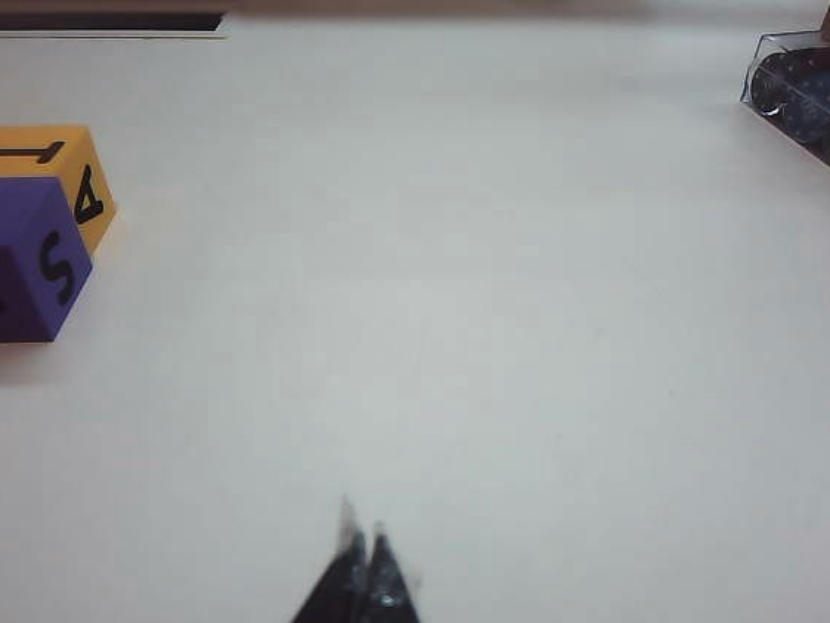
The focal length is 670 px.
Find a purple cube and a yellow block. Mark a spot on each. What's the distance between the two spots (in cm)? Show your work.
Purple cube: pixel (18, 259), depth: about 26.0 cm
Yellow block: pixel (47, 151), depth: about 31.0 cm
Difference in the image plane: about 5.4 cm
Depth difference = 31.0 - 26.0 = 5.0 cm
Straight-line distance = sqrt(difference in the image plane^2 + depth difference^2) = sqrt(5.4^2 + 5.0^2) = 7.4 cm
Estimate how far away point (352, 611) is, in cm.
8.3
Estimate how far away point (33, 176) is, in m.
0.293
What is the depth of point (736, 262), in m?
0.336
